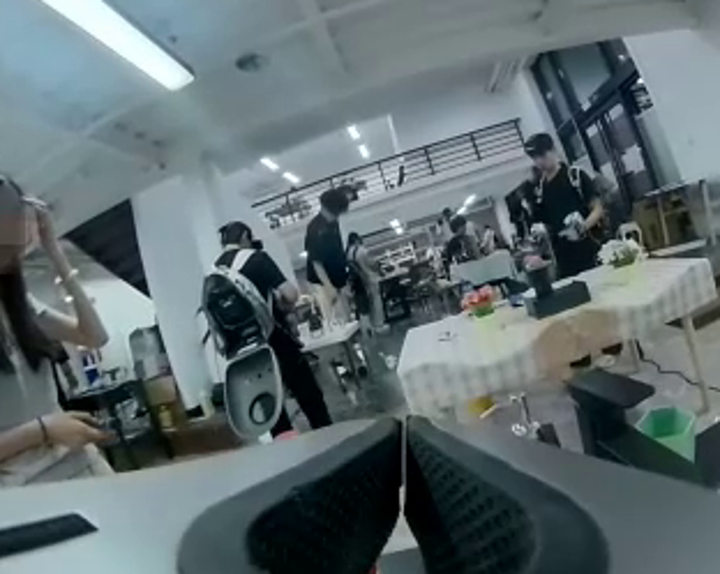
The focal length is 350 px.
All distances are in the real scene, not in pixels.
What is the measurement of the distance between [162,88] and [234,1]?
2.991 ft

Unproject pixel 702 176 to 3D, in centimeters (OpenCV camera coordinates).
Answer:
(407.5, -124.0, 288.3)

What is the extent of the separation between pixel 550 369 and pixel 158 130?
3.469m

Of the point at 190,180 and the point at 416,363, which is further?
the point at 190,180

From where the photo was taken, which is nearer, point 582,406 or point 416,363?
point 582,406

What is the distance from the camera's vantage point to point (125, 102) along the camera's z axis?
2.261 meters

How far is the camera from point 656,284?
1176 mm

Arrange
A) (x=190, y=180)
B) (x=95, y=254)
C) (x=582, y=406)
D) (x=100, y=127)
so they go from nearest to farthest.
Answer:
(x=582, y=406) → (x=100, y=127) → (x=190, y=180) → (x=95, y=254)

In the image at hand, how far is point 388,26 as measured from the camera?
227.5cm

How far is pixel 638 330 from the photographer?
3.865 ft

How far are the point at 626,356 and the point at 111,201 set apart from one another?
485.0 cm

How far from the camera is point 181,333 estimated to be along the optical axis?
3.514m

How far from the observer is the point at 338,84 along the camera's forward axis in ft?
8.897

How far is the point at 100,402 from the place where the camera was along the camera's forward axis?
117.44 inches

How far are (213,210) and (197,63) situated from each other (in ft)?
4.256

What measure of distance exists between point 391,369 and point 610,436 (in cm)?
285.1

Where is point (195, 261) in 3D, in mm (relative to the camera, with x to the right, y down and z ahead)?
(-1692, -235, 3450)

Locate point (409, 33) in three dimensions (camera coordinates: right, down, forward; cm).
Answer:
(36.8, -208.6, 241.3)

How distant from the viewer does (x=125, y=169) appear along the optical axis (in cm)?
307.7

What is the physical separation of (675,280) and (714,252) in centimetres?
276.7

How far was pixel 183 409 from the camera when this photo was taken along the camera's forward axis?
3.414m

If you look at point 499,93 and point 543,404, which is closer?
point 543,404

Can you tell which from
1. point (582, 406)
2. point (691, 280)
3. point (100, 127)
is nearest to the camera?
point (582, 406)
